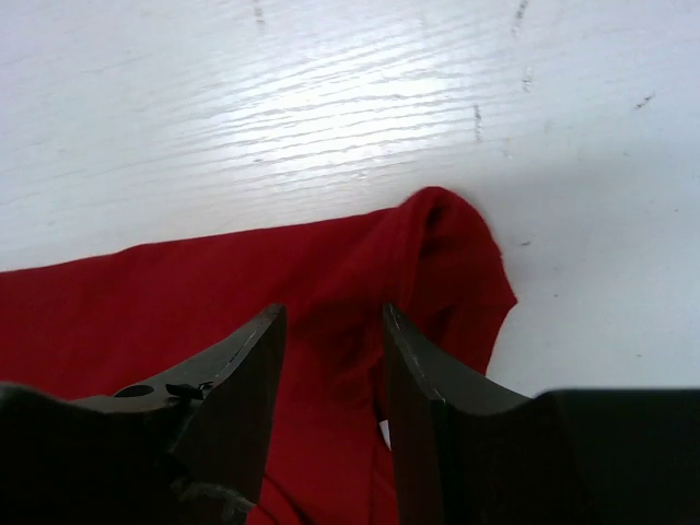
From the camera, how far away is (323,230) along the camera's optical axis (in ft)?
0.638

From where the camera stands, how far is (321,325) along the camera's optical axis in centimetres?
19.8

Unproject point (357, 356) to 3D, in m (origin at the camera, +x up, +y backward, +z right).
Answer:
(-0.040, -0.200, 0.003)

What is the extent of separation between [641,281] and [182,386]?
0.189 m

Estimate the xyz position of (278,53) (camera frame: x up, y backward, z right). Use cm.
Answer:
(9.2, -18.1, -3.1)

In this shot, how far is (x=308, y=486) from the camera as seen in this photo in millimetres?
216

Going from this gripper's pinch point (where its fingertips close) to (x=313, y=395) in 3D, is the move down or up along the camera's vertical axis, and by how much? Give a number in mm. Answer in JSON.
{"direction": "down", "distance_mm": 44}

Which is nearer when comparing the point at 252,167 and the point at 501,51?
the point at 501,51

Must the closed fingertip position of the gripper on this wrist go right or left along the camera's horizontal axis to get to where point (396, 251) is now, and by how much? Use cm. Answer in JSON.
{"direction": "right", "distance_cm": 2.6}

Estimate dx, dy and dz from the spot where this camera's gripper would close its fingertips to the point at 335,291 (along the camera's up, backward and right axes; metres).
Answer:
(0.007, -0.041, 0.000)

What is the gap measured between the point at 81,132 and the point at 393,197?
0.151 meters

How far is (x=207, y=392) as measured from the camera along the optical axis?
0.246ft

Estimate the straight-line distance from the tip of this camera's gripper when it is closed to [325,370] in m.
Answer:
0.062

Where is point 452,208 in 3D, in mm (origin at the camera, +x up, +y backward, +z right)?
(25, -179, 43)

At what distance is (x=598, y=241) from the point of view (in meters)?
0.182

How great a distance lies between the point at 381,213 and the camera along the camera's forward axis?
18.9 cm

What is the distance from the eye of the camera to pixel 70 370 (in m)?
0.226

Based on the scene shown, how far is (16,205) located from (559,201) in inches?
10.23

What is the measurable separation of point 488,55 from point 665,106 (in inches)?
2.84

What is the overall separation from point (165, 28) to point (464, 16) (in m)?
0.127

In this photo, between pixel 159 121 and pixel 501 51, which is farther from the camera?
pixel 159 121

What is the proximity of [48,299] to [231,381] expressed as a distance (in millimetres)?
189

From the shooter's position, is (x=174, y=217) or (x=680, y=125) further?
(x=174, y=217)

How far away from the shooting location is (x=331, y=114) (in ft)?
0.604

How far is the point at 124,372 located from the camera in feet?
0.726
